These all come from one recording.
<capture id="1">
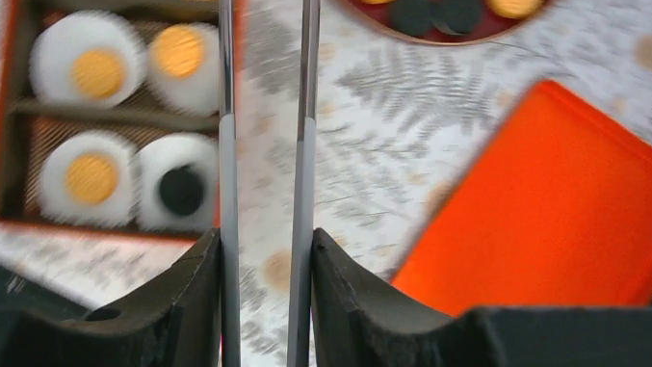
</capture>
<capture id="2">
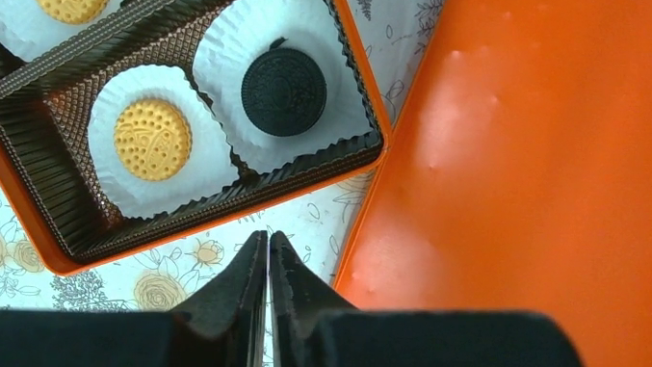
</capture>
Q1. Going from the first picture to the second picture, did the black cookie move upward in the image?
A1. yes

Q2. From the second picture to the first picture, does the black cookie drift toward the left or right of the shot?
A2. left

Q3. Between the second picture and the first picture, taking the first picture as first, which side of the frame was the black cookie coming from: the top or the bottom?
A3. the bottom

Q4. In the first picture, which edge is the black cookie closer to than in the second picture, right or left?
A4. left

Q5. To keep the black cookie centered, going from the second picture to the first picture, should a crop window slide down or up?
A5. down

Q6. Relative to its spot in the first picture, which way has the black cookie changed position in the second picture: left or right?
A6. right

